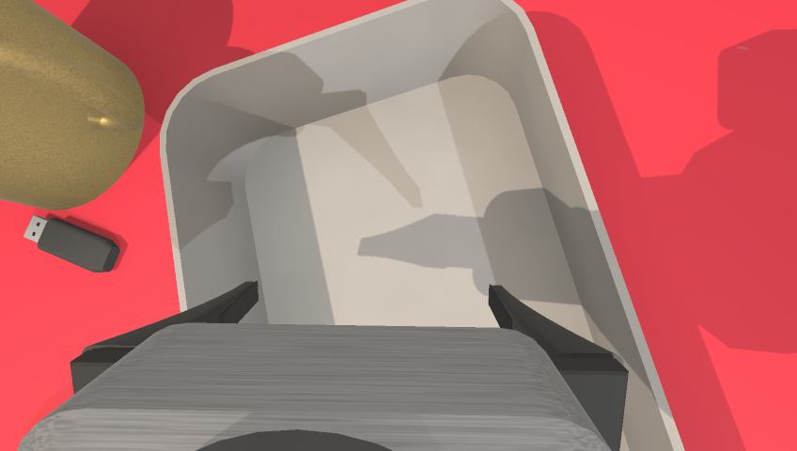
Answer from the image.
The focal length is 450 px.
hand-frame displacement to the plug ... left 15.2 cm, then up 0.0 cm, then forward 7.0 cm
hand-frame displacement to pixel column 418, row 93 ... right 1.7 cm, then up 7.1 cm, then forward 7.1 cm
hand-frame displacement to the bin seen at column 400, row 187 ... right 0.9 cm, then up 2.9 cm, then forward 5.7 cm
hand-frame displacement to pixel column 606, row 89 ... right 9.7 cm, then up 7.1 cm, then forward 5.9 cm
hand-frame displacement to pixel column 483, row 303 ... right 4.3 cm, then down 1.6 cm, then forward 3.3 cm
